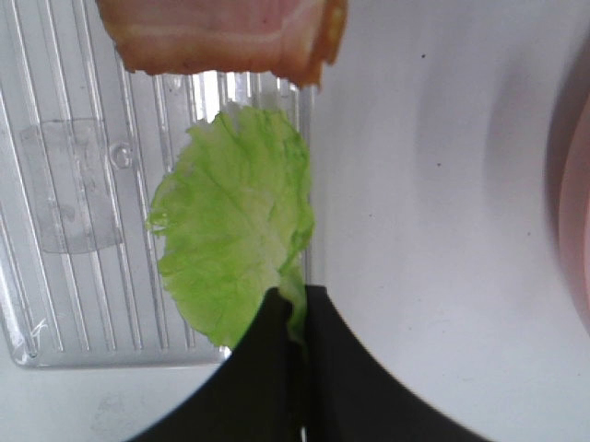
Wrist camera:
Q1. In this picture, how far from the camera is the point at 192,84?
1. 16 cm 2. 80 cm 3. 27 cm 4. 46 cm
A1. 1. 16 cm

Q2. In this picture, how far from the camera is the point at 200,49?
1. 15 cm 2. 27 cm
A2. 1. 15 cm

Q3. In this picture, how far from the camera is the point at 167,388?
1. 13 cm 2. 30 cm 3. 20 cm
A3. 3. 20 cm

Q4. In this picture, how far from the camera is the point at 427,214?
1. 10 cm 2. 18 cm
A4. 2. 18 cm

